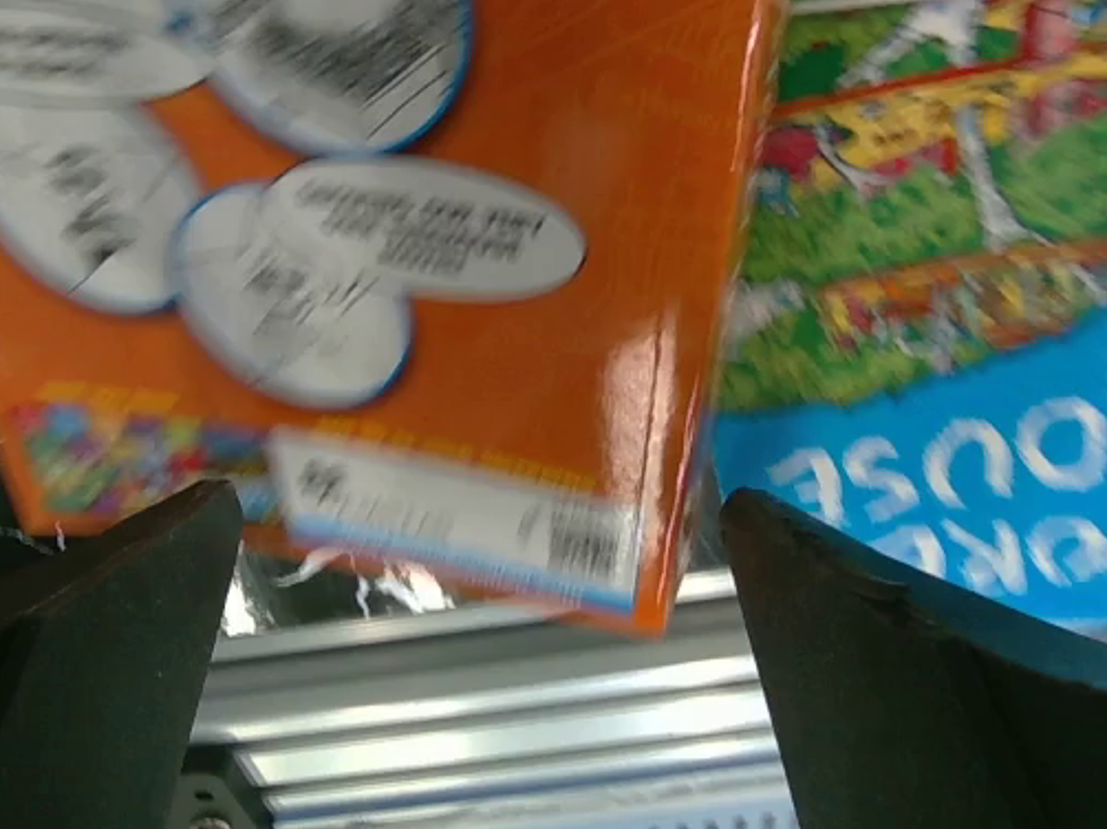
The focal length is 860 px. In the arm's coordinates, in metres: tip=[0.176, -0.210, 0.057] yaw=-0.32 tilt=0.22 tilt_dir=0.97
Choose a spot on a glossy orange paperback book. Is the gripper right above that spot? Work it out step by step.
Glossy orange paperback book: at (645, 190)
Going straight down, the gripper lands at: (481, 507)
Gap right in the image ≈ 0.018 m
Gap up in the image ≈ 0.063 m
Image right, in the arm's axes = (cos(yaw), sin(yaw)) = (cos(-0.32), sin(-0.32)) = (0.949, -0.315)
Image up, in the arm's axes = (-sin(yaw), cos(yaw)) = (0.315, 0.949)
Move = gap right * image right + gap up * image up = 0.018 * (0.949, -0.315) + 0.063 * (0.315, 0.949) = (0.037, 0.054) m
Target = tip + move = (0.176, -0.210) + (0.037, 0.054) = (0.213, -0.156) m
Length of the move = sqrt(0.037^2 + 0.054^2) = 0.065 m
Lined up (within 0.02 m)? 0.065 >= 0.02, so no
